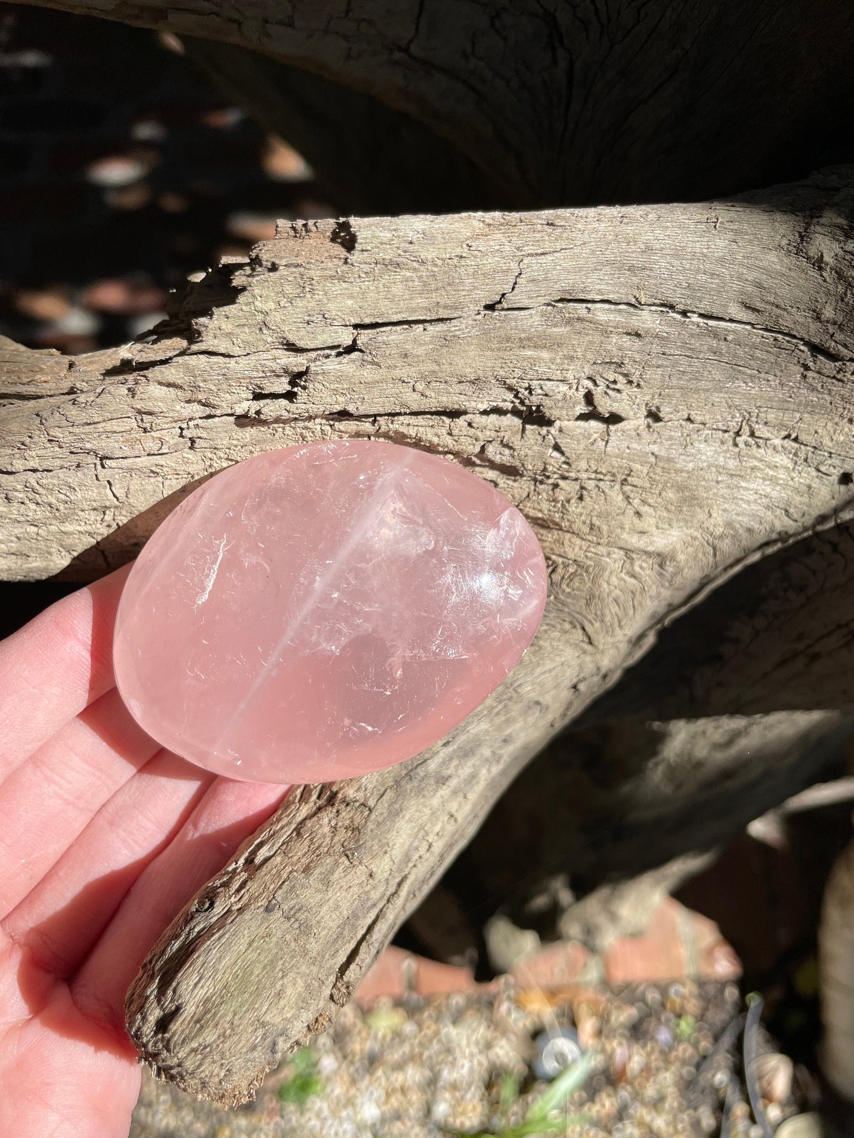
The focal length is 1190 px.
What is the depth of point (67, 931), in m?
0.207
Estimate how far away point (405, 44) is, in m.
0.220
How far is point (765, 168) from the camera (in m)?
0.228
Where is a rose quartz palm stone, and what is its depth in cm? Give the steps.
Position in the image: (325, 612)
Opposite edges: (117, 677), (538, 544)
Apparent size = √((538 - 117)² + (677 - 544)²) = 442 px
Actual size ≈ 6.8 cm
Depth = focal length · actual size / apparent size = 1190 · 6.8 / 442 = 18.3 cm
